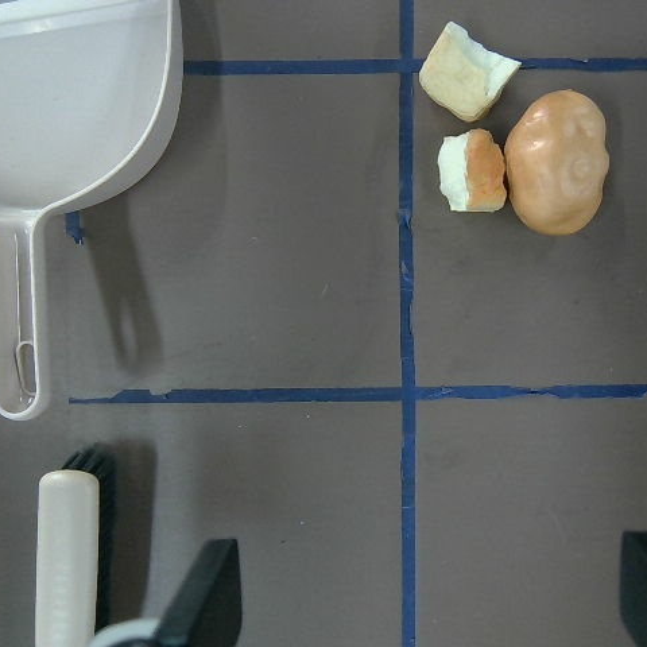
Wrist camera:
(1) so is the brush handle seen at (69, 492) left of the tool tip or what
Return JSON.
Solution: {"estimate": true}
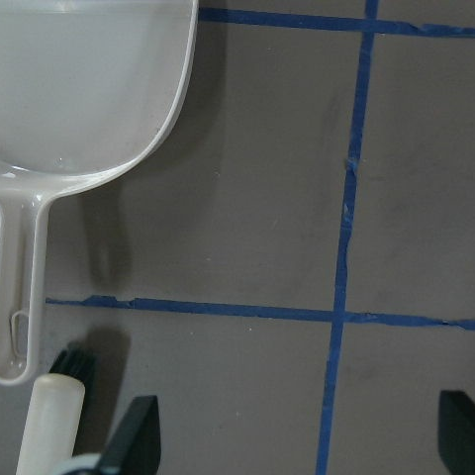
(2) so is the brush handle seen at (55, 405) left of the tool tip or what
Return JSON.
Solution: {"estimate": true}
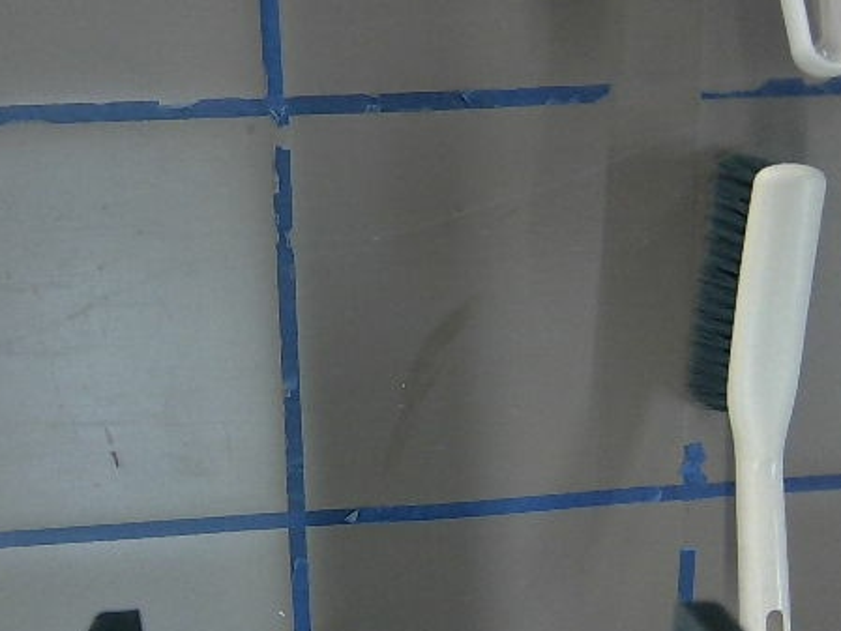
(3) so is the brush handle seen at (789, 191) left of the tool tip or what
Return JSON.
Solution: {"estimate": false}
